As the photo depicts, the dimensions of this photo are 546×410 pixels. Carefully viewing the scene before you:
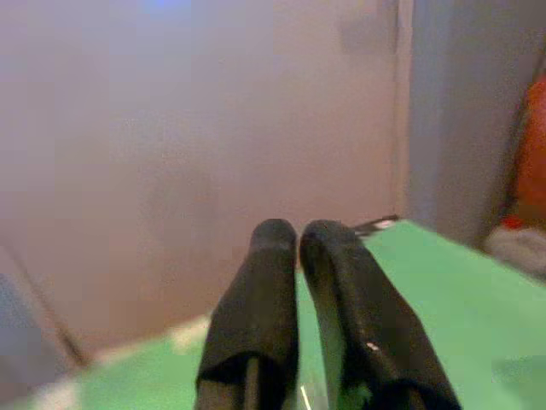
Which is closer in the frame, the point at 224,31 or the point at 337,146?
the point at 224,31

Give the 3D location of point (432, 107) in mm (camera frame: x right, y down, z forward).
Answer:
(381, -246, 848)

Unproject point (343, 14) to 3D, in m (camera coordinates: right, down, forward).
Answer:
(0.130, -0.380, 0.680)

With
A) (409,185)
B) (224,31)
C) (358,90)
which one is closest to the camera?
(224,31)

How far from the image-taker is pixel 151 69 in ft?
2.025

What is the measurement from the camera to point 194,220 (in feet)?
2.554

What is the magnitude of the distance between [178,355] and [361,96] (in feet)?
2.146

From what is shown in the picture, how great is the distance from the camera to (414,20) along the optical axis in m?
0.737

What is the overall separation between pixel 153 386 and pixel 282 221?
308 millimetres

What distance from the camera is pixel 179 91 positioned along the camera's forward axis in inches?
25.49

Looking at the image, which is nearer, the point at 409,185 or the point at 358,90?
the point at 358,90

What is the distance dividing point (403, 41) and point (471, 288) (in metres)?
0.582

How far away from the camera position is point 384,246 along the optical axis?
470 millimetres

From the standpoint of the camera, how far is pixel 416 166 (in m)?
0.913

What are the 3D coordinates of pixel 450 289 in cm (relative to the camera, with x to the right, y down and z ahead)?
(19.3, 9.2, 38.9)

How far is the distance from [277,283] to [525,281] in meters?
0.426

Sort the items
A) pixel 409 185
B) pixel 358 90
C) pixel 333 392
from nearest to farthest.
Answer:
pixel 333 392, pixel 358 90, pixel 409 185

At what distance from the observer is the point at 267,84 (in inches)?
27.42

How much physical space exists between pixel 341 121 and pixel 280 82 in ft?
0.582

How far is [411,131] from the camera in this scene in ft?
2.819

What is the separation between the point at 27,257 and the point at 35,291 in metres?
0.087

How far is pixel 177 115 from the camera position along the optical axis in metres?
0.666
